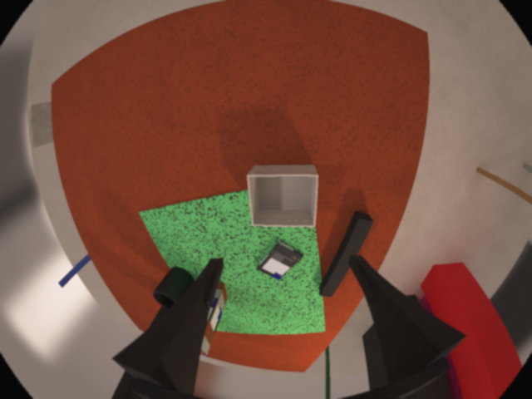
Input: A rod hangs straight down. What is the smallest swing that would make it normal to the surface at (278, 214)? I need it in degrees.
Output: 90 degrees
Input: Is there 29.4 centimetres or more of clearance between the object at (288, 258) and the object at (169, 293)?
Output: no
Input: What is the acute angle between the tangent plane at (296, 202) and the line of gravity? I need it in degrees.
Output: 90 degrees
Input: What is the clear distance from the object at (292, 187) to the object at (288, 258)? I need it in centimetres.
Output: 4.8 centimetres
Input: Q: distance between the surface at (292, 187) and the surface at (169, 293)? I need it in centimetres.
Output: 26.3 centimetres
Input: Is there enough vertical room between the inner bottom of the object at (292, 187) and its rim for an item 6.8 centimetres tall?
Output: no
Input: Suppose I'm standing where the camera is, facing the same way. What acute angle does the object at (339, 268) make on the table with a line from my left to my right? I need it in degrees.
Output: 81 degrees
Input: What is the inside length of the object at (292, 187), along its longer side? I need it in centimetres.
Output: 6.7 centimetres
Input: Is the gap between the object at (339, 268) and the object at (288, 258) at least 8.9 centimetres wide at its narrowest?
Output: no
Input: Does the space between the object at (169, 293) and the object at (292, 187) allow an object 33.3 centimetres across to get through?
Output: no
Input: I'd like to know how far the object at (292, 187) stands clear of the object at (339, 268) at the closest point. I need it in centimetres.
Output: 5.5 centimetres
